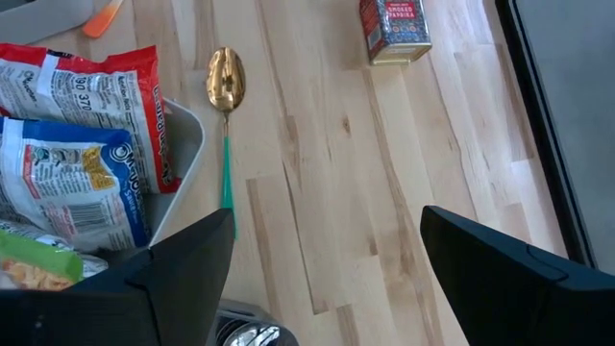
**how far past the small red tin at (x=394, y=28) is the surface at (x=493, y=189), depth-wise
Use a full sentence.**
Depth-wise, the surface at (x=493, y=189) exceeds the small red tin at (x=394, y=28) by 5 centimetres.

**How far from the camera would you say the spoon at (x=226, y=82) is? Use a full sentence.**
The distance between the lens and the spoon at (x=226, y=82) is 32 centimetres.

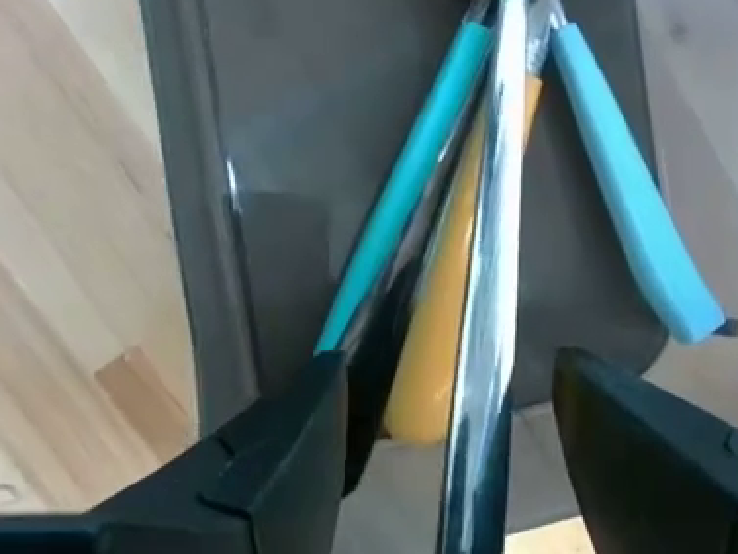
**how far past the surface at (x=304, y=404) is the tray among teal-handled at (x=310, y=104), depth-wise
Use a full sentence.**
Depth-wise, the tray among teal-handled at (x=310, y=104) exceeds the surface at (x=304, y=404) by 8 centimetres.

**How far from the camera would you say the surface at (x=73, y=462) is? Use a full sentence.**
The distance between the lens and the surface at (x=73, y=462) is 16 centimetres.

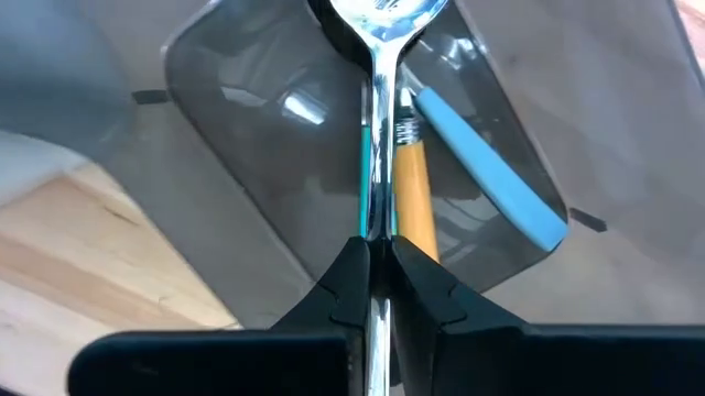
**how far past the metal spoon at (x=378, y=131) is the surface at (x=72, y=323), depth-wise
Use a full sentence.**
Depth-wise, the surface at (x=72, y=323) exceeds the metal spoon at (x=378, y=131) by 8 centimetres.

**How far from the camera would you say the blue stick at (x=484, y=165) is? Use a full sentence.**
The distance between the lens and the blue stick at (x=484, y=165) is 16 centimetres.

